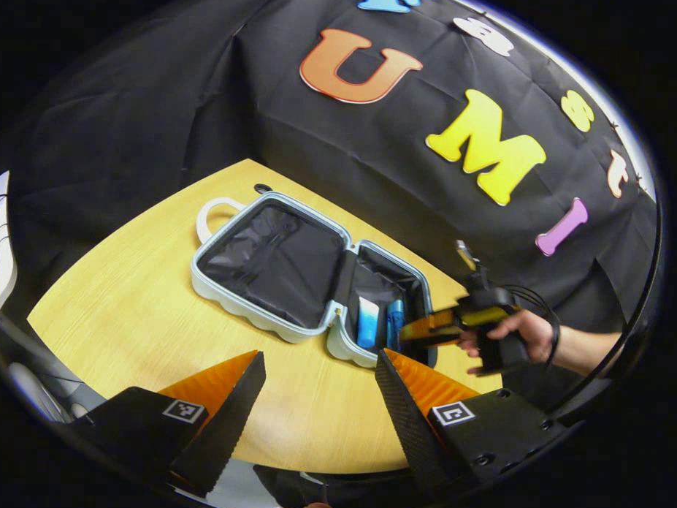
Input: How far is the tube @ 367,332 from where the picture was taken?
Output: 15.0 inches
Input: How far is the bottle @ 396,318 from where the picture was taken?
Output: 18.3 inches
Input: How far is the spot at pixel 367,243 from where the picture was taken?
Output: 20.7 inches
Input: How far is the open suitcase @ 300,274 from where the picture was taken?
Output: 15.0 inches
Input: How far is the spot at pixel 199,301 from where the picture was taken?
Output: 11.0 inches
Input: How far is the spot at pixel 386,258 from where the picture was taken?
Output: 21.2 inches
